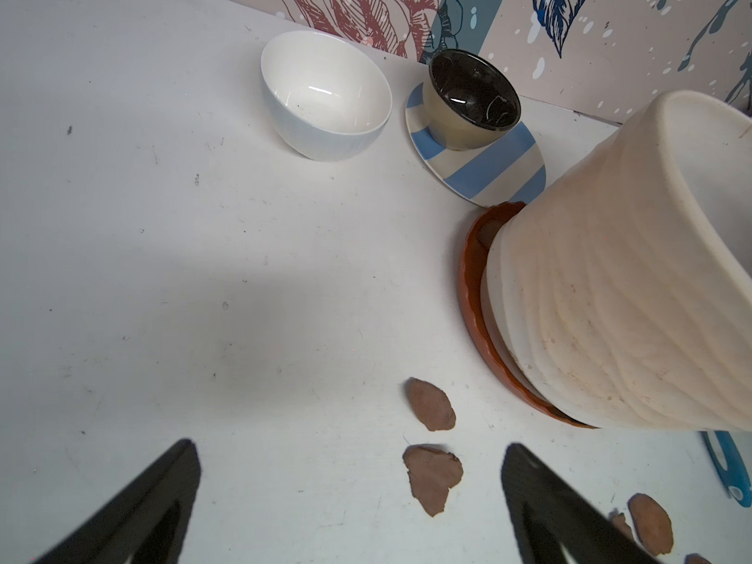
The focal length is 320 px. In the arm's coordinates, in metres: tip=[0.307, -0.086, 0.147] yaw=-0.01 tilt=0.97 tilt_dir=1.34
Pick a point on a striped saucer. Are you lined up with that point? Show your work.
Striped saucer: pixel (494, 172)
Where the gripper would land, going straight down: (290, 450)
Offset right in the image: about 0.225 m
Offset up in the image: about 0.285 m
Image right, in the arm's axes = (cos(yaw), sin(yaw)) = (cos(-0.01), sin(-0.01)) = (1.000, -0.010)
Image up, in the arm's axes = (-sin(yaw), cos(yaw)) = (0.010, 1.000)
Move = offset right * image right + offset up * image up = 0.225 * (1.000, -0.010) + 0.285 * (0.010, 1.000) = (0.228, 0.283) m
New position = tip + move = (0.307, -0.086) + (0.228, 0.283) = (0.535, 0.197) m
Length of the move = sqrt(0.228^2 + 0.283^2) = 0.363 m
Lined up (within 0.02 m)? 0.363 >= 0.02, so no
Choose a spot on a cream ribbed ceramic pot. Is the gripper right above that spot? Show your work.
Cream ribbed ceramic pot: pixel (640, 293)
Where the gripper would land, going straight down: (290, 450)
Offset right in the image: about 0.169 m
Offset up in the image: about 0.073 m
Image right, in the arm's axes = (cos(yaw), sin(yaw)) = (cos(-0.01), sin(-0.01)) = (1.000, -0.010)
Image up, in the arm's axes = (-sin(yaw), cos(yaw)) = (0.010, 1.000)
Move = offset right * image right + offset up * image up = 0.169 * (1.000, -0.010) + 0.073 * (0.010, 1.000) = (0.170, 0.071) m
New position = tip + move = (0.307, -0.086) + (0.170, 0.071) = (0.477, -0.015) m
Length of the move = sqrt(0.170^2 + 0.071^2) = 0.184 m
Lined up (within 0.02 m)? 0.184 >= 0.02, so no
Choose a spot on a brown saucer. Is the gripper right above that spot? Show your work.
Brown saucer: pixel (473, 303)
Where the gripper would land, going straight down: (290, 450)
Offset right in the image: about 0.155 m
Offset up in the image: about 0.112 m
Image right, in the arm's axes = (cos(yaw), sin(yaw)) = (cos(-0.01), sin(-0.01)) = (1.000, -0.010)
Image up, in the arm's axes = (-sin(yaw), cos(yaw)) = (0.010, 1.000)
Move = offset right * image right + offset up * image up = 0.155 * (1.000, -0.010) + 0.112 * (0.010, 1.000) = (0.156, 0.110) m
New position = tip + move = (0.307, -0.086) + (0.156, 0.110) = (0.463, 0.024) m
Length of the move = sqrt(0.156^2 + 0.110^2) = 0.191 m
Lined up (within 0.02 m)? 0.191 >= 0.02, so no
